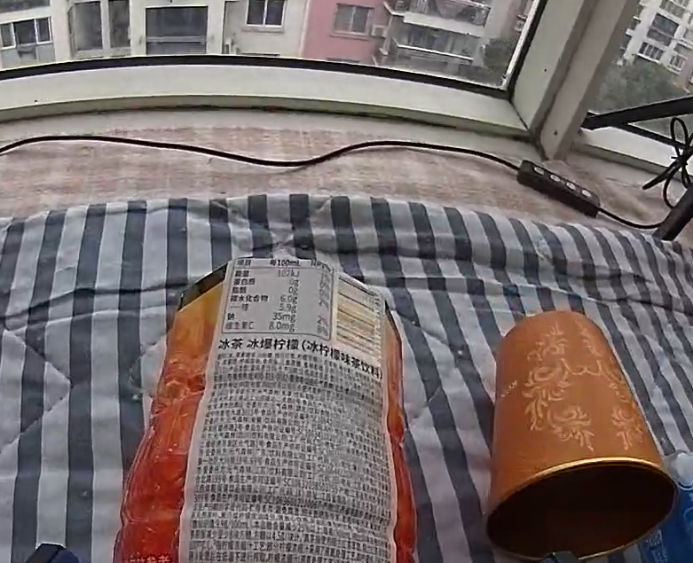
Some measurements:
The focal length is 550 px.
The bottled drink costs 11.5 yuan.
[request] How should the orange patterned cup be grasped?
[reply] Grip it gently around its outer sides so that the wall is not crushed.
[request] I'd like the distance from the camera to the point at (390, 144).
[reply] Approximately 15.4 inches
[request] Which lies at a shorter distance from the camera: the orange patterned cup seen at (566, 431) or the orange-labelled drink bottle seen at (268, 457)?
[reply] The orange-labelled drink bottle
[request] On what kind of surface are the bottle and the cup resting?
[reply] They are resting on a quilted fabric with dark and light stripes.
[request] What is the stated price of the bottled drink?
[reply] 11.5 yuan
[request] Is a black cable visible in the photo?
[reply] Yes, it is.
